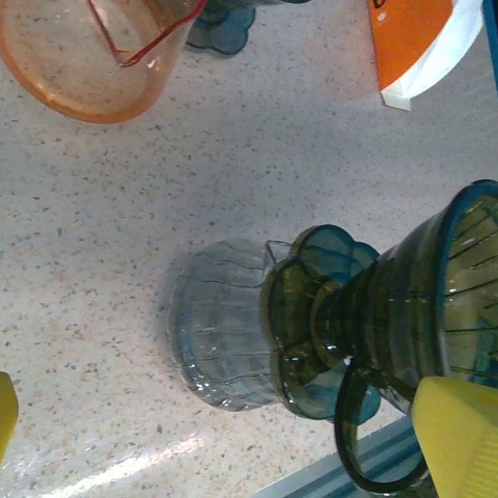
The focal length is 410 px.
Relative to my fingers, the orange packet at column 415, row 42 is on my right.
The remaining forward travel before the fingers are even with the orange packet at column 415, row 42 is 37.0cm.
